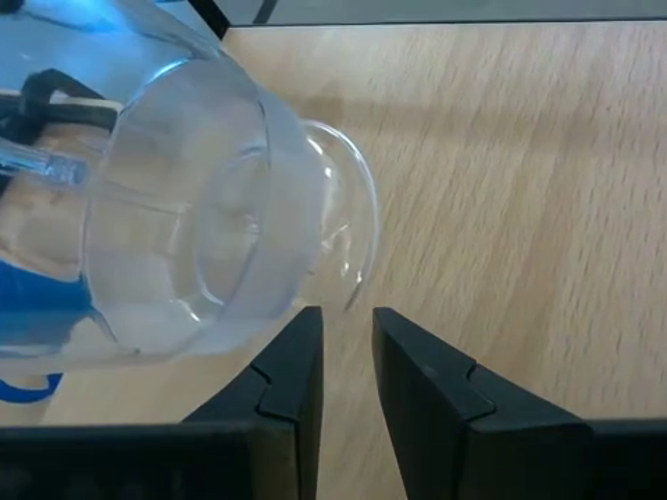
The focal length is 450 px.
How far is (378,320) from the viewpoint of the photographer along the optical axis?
0.344ft

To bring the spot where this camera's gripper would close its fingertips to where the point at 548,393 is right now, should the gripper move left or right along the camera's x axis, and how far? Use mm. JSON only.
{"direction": "right", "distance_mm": 49}

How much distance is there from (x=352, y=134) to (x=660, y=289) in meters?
0.11

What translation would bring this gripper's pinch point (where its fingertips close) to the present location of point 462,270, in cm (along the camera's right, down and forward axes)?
(3.2, -1.3, 2.8)

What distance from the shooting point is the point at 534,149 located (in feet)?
0.46

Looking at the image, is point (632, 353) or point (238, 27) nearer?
point (632, 353)

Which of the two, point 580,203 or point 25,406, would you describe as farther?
point 25,406

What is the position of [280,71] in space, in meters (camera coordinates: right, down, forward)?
(-0.023, -0.077, 0.195)

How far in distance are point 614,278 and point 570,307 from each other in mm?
13

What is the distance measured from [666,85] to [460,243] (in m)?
0.07

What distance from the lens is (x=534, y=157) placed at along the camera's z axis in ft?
0.46

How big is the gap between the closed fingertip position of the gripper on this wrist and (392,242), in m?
0.05

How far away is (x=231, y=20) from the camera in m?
0.21

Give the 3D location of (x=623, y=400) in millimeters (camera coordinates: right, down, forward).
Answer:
(70, 36, 111)

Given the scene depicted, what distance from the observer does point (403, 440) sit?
0.09 metres

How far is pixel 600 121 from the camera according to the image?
0.14 meters

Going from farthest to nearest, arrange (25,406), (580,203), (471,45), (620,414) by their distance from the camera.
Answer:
1. (25,406)
2. (471,45)
3. (580,203)
4. (620,414)

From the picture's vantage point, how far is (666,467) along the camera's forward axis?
38 mm

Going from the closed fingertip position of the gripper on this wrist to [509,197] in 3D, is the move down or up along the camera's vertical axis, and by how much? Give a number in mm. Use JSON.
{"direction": "up", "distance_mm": 35}

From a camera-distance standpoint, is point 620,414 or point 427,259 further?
point 427,259

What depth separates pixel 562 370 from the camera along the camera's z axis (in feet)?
0.39

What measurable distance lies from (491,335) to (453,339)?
10mm

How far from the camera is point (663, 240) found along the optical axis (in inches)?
4.72

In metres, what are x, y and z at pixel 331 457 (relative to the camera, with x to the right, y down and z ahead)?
(-0.001, 0.061, 0.133)

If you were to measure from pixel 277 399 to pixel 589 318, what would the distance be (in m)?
0.09

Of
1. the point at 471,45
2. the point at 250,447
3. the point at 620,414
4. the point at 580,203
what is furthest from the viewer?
the point at 471,45

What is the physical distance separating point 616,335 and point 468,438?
77 mm
